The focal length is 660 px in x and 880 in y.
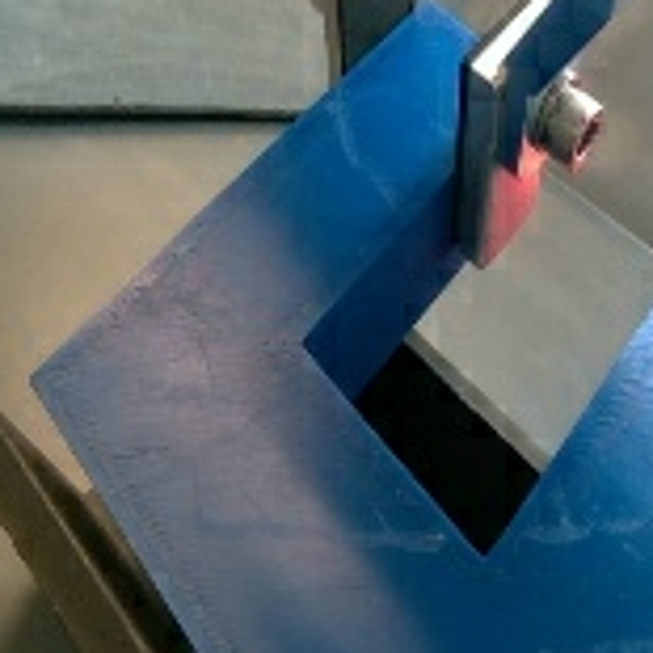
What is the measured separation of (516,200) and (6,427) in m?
0.096

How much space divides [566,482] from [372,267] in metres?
0.043

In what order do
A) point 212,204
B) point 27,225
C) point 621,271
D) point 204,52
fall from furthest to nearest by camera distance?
point 621,271 → point 204,52 → point 27,225 → point 212,204

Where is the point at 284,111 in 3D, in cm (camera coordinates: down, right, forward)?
(-9.1, -2.3, 37.3)

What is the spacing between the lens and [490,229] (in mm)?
127

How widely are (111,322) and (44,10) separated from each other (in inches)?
7.83

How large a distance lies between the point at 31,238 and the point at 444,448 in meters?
0.145

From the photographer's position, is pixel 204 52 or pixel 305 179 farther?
pixel 204 52

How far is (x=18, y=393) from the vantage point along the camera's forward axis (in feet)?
0.558

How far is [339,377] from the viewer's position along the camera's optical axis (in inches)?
4.91

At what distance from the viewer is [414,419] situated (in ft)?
0.485

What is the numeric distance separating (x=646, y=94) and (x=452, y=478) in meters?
0.448

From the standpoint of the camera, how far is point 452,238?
0.438 ft

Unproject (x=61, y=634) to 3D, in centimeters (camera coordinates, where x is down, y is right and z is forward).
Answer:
(4.4, -5.0, 13.2)

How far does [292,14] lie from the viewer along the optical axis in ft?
1.282

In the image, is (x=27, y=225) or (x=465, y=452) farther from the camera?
(x=27, y=225)

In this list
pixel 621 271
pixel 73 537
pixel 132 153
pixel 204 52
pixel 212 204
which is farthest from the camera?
pixel 621 271

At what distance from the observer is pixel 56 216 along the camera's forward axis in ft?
0.753

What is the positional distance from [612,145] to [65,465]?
47.5 cm

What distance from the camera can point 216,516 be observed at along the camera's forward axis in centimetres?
9.9

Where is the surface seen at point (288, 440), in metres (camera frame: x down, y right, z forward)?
(0.013, -0.006, 0.102)

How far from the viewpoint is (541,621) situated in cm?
8.7
